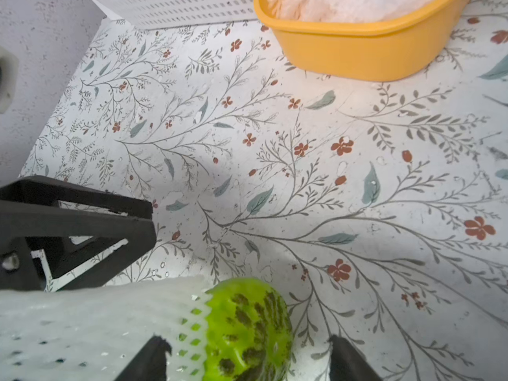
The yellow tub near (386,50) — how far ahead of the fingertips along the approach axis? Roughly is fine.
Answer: 15 cm.
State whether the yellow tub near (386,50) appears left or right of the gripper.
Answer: Right.
